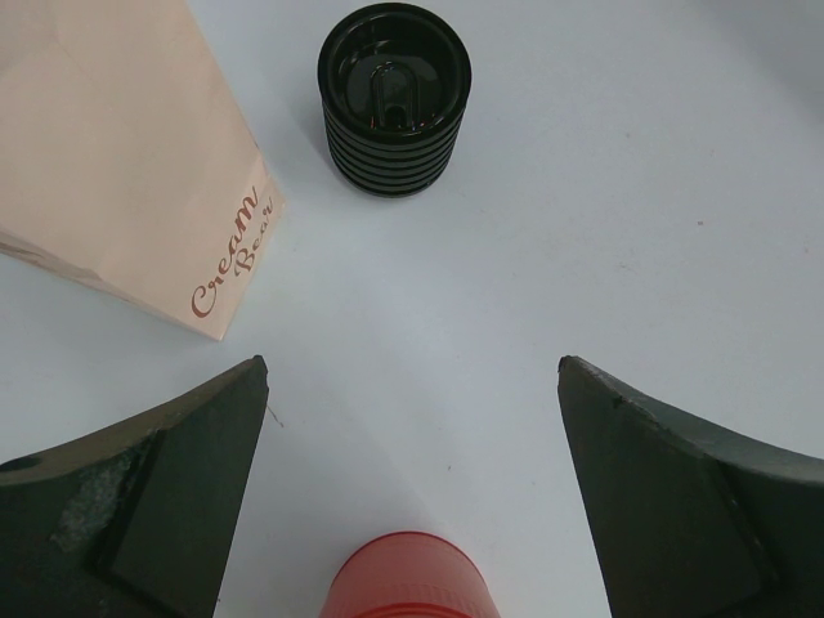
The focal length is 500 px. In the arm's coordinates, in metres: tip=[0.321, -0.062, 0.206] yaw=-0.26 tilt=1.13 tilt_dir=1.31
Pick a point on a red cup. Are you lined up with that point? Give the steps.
Red cup: pixel (404, 573)
Where the gripper would land, going straight down: (415, 411)
Gap right in the image ≈ -0.005 m
Gap up in the image ≈ -0.079 m
Image right, in the arm's axes = (cos(yaw), sin(yaw)) = (cos(-0.26), sin(-0.26)) = (0.966, -0.257)
Image up, in the arm's axes = (-sin(yaw), cos(yaw)) = (0.257, 0.966)
Move = gap right · image right + gap up · image up = -0.005 · (0.966, -0.257) + (-0.079) · (0.257, 0.966) = (-0.025, -0.075) m
Target = tip + move = (0.321, -0.062) + (-0.025, -0.075) = (0.296, -0.137) m
Length of the move = √((-0.025)² + (-0.075)²) = 0.079 m
Lined up (within 0.02 m)? 0.079 ≥ 0.02, so no
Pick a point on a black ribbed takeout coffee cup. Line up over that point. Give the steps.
Black ribbed takeout coffee cup: pixel (393, 65)
Where the gripper would land, going straight down: (415, 411)
Gap right in the image ≈ -0.012 m
Gap up in the image ≈ 0.206 m
Image right, in the arm's axes = (cos(yaw), sin(yaw)) = (cos(-0.26), sin(-0.26)) = (0.966, -0.257)
Image up, in the arm's axes = (-sin(yaw), cos(yaw)) = (0.257, 0.966)
Move = gap right · image right + gap up · image up = -0.012 · (0.966, -0.257) + 0.206 · (0.257, 0.966) = (0.041, 0.202) m
Target = tip + move = (0.321, -0.062) + (0.041, 0.202) = (0.362, 0.140) m
Length of the move = √(0.041² + 0.202²) = 0.206 m
Lined up before the move (within 0.02 m)? 0.206 ≥ 0.02, so no
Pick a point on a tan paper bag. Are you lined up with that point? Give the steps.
Tan paper bag: pixel (138, 192)
Where the gripper would land, going straight down: (415, 411)
Gap right in the image ≈ -0.115 m
Gap up in the image ≈ 0.081 m
Image right, in the arm's axes = (cos(yaw), sin(yaw)) = (cos(-0.26), sin(-0.26)) = (0.966, -0.257)
Image up, in the arm's axes = (-sin(yaw), cos(yaw)) = (0.257, 0.966)
Move = gap right · image right + gap up · image up = -0.115 · (0.966, -0.257) + 0.081 · (0.257, 0.966) = (-0.090, 0.108) m
Target = tip + move = (0.321, -0.062) + (-0.090, 0.108) = (0.231, 0.046) m
Length of the move = √((-0.090)² + 0.108²) = 0.141 m
Lined up (within 0.02 m)? 0.141 ≥ 0.02, so no
